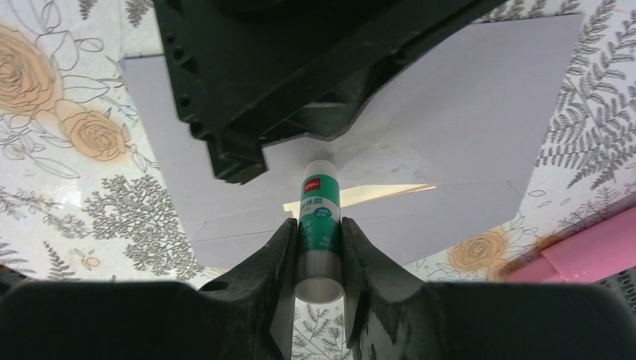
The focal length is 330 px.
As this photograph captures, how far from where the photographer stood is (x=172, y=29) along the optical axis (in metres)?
0.084

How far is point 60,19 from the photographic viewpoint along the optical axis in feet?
0.438

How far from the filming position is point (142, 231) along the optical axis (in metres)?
0.195

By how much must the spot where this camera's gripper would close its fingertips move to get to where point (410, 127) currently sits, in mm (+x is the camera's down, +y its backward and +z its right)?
(-49, -29, 50)

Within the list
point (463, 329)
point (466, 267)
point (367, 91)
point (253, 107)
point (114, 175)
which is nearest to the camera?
point (463, 329)

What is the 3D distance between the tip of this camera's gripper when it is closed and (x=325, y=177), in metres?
0.024

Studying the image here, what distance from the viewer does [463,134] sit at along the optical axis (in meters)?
0.185

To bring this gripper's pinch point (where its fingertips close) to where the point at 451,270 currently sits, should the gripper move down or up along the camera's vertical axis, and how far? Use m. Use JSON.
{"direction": "down", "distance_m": 0.048}

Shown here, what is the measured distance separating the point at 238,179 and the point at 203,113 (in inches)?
0.67

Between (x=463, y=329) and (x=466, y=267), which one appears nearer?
(x=463, y=329)

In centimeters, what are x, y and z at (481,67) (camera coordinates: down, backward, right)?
(-6.0, -16.5, 8.2)

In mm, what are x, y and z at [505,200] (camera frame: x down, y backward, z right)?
(11, -216, 124)

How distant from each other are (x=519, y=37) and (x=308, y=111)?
117 millimetres

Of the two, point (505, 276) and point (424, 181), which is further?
point (505, 276)

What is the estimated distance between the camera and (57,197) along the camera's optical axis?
0.581 feet

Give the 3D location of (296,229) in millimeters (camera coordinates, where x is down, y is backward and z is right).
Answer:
(18, -130, -10)

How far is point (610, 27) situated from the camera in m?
0.162

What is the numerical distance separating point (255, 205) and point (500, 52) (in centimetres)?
15.5

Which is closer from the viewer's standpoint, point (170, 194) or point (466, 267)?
point (170, 194)

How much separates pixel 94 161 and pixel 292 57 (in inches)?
6.22

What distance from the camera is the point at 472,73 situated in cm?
16.6

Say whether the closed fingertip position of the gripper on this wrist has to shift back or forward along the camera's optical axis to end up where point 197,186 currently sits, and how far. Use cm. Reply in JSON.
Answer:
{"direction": "forward", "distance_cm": 3.4}

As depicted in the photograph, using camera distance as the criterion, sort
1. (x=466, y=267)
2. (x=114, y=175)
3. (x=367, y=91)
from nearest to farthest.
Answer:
(x=367, y=91)
(x=114, y=175)
(x=466, y=267)

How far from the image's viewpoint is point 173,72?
8.3cm

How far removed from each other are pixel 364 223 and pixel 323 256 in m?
0.093

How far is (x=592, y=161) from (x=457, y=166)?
0.093m

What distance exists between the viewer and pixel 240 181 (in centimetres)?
7.7
